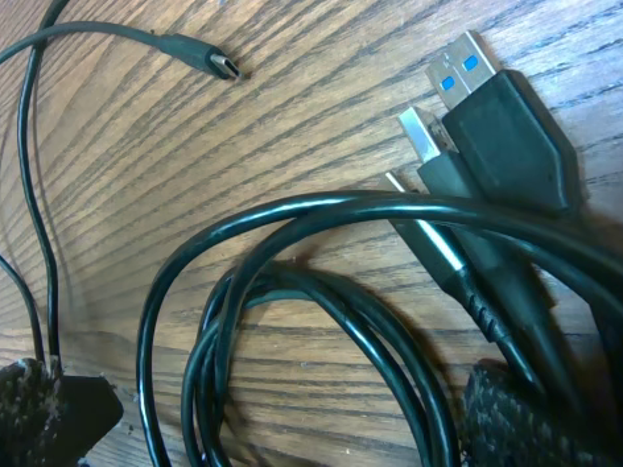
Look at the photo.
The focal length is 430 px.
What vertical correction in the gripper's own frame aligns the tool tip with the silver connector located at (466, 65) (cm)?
6.5 cm up
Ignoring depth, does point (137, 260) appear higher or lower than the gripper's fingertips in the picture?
higher
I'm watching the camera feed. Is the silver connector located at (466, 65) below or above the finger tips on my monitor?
above
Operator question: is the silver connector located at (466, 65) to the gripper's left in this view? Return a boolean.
false
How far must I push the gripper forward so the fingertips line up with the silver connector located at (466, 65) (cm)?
3.0 cm
